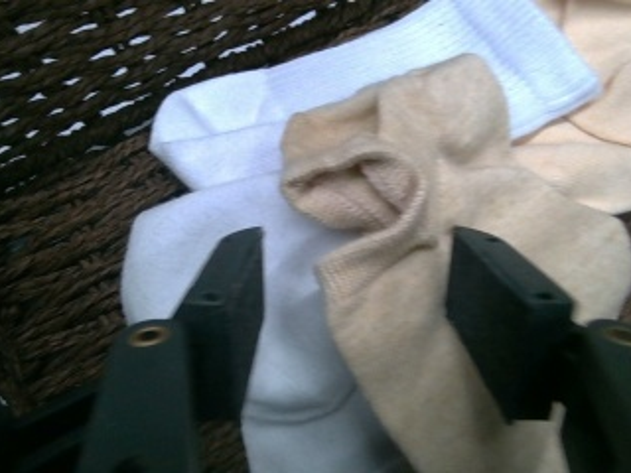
measured depth of pixel column 129, row 73: 6 inches
depth to pixel column 415, row 211: 4 inches
pixel column 119, row 306 z-depth: 5 inches
pixel column 549, row 310 to pixel column 2, row 334 dist: 6 inches
